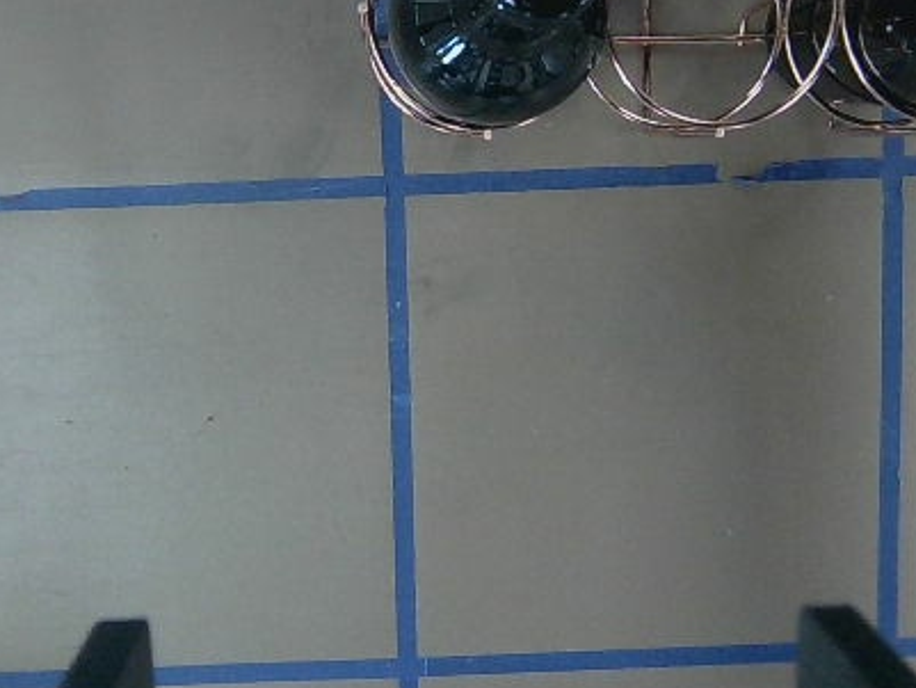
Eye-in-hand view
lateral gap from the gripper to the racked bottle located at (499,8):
right 1.4 cm
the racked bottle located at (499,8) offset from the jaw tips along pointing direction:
9.9 cm
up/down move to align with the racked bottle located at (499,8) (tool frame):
up 10.6 cm
